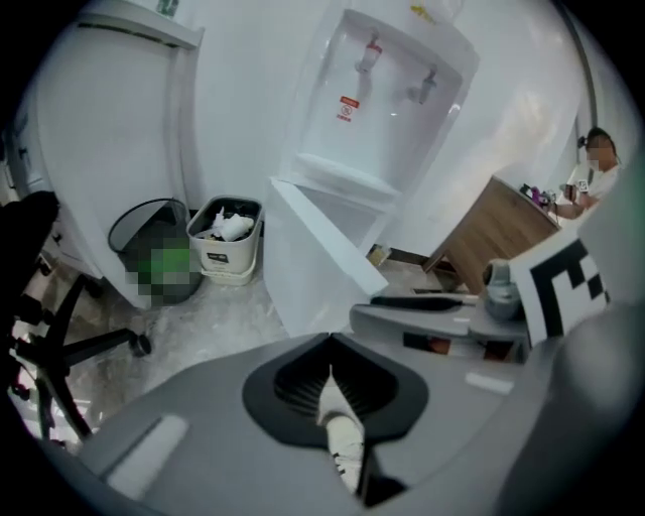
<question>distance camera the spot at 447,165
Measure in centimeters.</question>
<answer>about 48.6 centimeters</answer>
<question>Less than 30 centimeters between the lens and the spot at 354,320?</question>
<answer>yes</answer>
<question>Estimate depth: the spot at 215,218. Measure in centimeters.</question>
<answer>about 48.1 centimeters</answer>
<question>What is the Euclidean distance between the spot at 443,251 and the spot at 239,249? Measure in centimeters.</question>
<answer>about 106.5 centimeters</answer>
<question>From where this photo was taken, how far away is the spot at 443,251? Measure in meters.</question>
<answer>about 0.806 meters</answer>
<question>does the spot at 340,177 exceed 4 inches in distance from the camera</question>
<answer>yes</answer>
